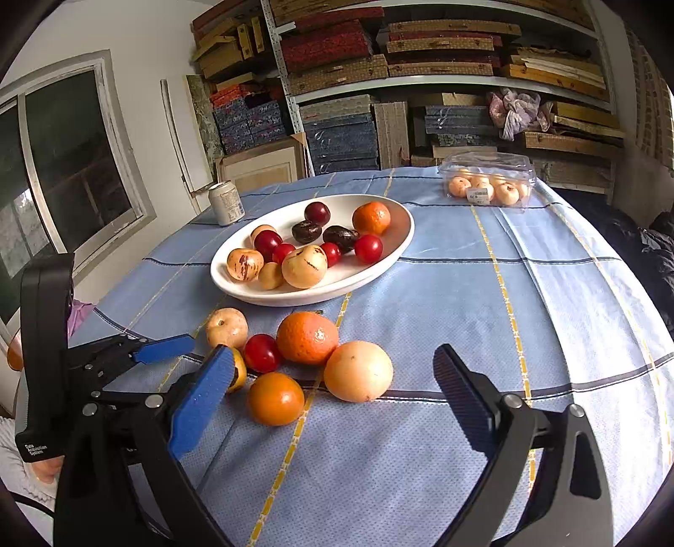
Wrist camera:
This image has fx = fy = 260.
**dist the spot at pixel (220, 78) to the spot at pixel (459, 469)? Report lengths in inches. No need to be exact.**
81

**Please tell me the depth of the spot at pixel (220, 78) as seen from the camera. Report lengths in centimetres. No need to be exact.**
127

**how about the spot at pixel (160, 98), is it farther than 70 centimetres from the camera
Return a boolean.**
True

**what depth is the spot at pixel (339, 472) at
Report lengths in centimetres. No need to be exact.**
13

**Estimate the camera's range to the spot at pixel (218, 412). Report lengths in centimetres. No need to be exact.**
17

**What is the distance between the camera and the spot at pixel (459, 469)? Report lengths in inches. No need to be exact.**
4

